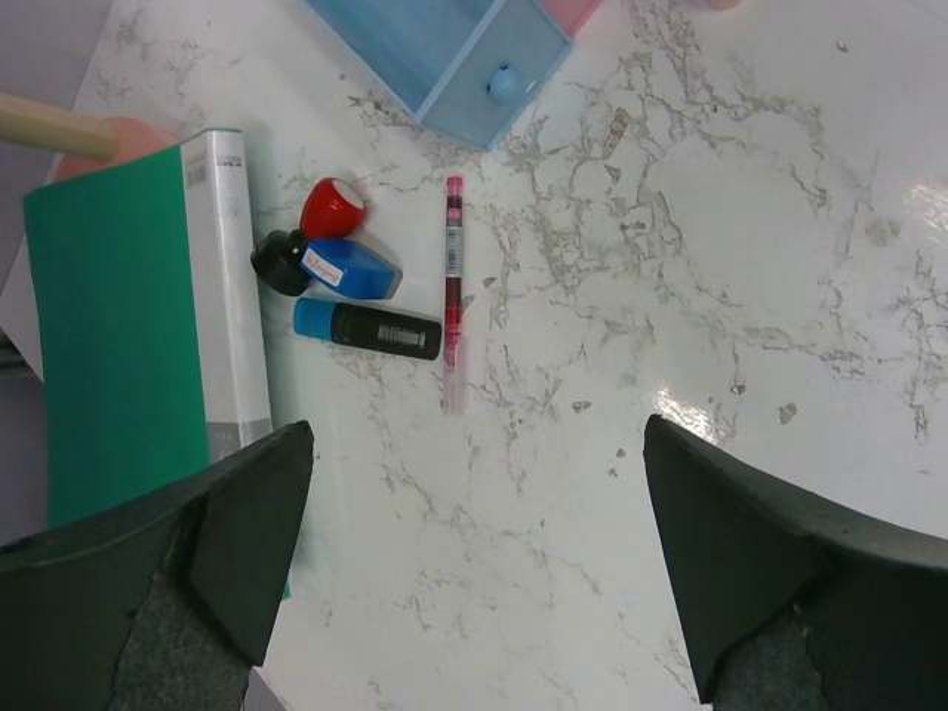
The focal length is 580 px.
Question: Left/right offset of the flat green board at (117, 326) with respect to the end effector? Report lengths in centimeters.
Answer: Roughly 27.3 centimeters to the left.

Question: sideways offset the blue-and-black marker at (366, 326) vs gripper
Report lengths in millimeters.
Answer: Just about 71 millimeters to the left.

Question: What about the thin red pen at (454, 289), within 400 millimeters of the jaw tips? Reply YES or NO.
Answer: YES.

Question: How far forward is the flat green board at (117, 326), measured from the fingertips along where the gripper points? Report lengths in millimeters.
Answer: The flat green board at (117, 326) is 215 millimeters ahead.

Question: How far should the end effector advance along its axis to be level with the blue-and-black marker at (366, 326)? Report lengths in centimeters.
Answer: Approx. 16.8 centimeters.

